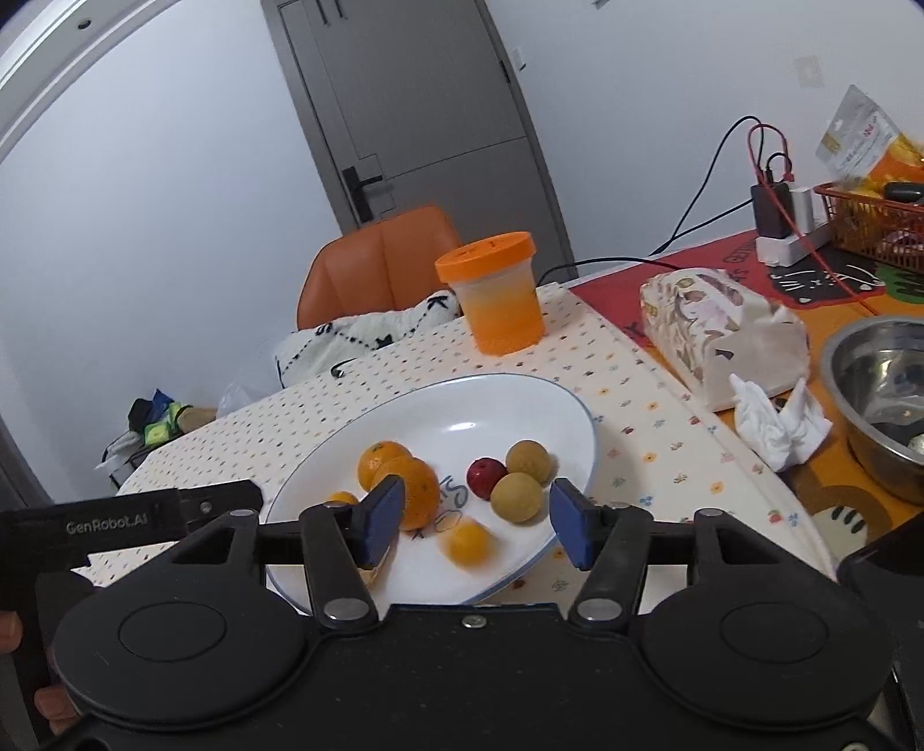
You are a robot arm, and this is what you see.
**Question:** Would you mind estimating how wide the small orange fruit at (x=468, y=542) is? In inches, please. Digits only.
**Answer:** 1.0

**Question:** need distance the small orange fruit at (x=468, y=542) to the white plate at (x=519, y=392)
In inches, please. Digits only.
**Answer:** 4.6

